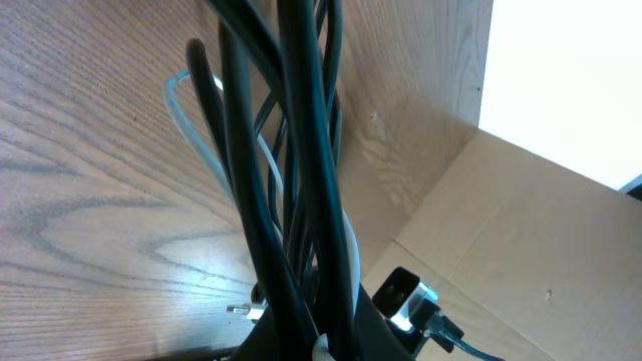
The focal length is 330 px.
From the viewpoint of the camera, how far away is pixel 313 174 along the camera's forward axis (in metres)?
0.061

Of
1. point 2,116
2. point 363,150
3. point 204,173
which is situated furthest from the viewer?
point 363,150

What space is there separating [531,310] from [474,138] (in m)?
0.465

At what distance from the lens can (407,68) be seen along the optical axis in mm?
457

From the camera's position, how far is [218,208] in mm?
331

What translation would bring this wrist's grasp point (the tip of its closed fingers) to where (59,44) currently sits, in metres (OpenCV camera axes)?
(-0.140, -0.106, 0.077)

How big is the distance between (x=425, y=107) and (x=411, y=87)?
0.097 meters

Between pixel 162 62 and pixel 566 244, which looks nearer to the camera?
pixel 162 62

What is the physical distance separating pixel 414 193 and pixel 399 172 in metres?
0.182

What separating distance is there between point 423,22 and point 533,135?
0.553 m

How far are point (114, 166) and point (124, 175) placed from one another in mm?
11

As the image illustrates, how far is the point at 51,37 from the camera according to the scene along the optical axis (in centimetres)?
16.8

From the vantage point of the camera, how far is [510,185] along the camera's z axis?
2.824 feet

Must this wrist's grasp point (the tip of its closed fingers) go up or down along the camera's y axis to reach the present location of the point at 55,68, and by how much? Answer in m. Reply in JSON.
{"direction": "up", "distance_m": 0.095}

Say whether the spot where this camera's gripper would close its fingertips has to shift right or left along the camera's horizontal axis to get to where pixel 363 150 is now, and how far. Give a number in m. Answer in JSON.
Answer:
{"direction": "right", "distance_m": 0.062}

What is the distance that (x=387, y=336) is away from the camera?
0.064 meters

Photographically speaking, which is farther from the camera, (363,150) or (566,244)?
(566,244)

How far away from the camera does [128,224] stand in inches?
10.38

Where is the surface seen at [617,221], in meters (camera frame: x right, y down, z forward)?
(0.683, 0.094, 0.749)

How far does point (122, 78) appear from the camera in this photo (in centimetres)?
20.3

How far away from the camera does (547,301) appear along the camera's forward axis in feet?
2.452

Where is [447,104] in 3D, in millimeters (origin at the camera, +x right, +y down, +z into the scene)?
(250, -153, 653)

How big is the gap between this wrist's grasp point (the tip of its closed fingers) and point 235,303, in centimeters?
41.1

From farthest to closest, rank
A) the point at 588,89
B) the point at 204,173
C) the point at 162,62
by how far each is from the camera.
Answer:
the point at 588,89
the point at 204,173
the point at 162,62

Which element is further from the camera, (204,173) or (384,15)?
(384,15)

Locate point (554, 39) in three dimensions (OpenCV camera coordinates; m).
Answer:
(0.384, -0.235, 0.537)

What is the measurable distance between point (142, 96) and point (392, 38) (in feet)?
0.958
